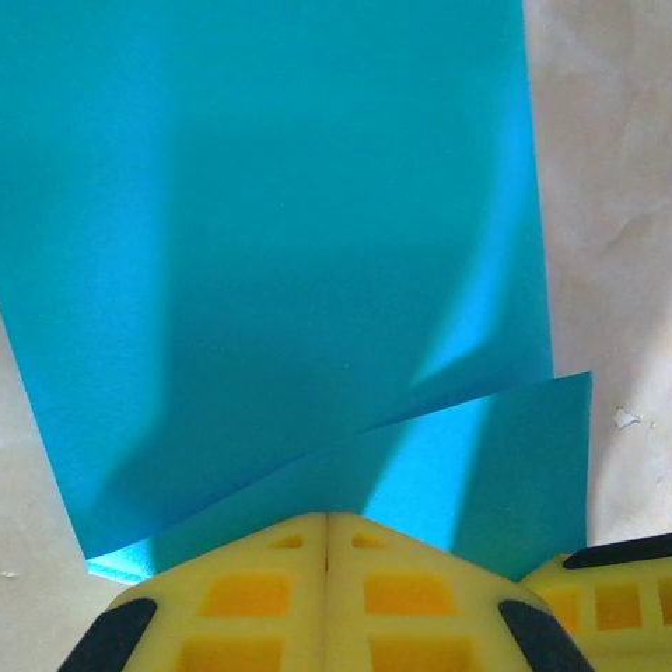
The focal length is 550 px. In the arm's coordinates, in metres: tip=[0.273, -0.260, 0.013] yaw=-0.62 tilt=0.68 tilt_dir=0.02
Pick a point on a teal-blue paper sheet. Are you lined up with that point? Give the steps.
Teal-blue paper sheet: at (254, 216)
Going straight down, the gripper lands at: (322, 539)
Gap right in the image: about -0.013 m
Gap up in the image: about 0.053 m
Image right, in the arm's axes = (cos(yaw), sin(yaw)) = (cos(-0.62), sin(-0.62)) = (0.814, -0.581)
Image up, in the arm's axes = (-sin(yaw), cos(yaw)) = (0.581, 0.814)
Move = gap right * image right + gap up * image up = -0.013 * (0.814, -0.581) + 0.053 * (0.581, 0.814) = (0.020, 0.051) m
New position = tip + move = (0.273, -0.260) + (0.020, 0.051) = (0.293, -0.209) m
Distance to move = sqrt(0.020^2 + 0.051^2) = 0.055 m
Lined up (within 0.02 m)? 0.055 >= 0.02, so no
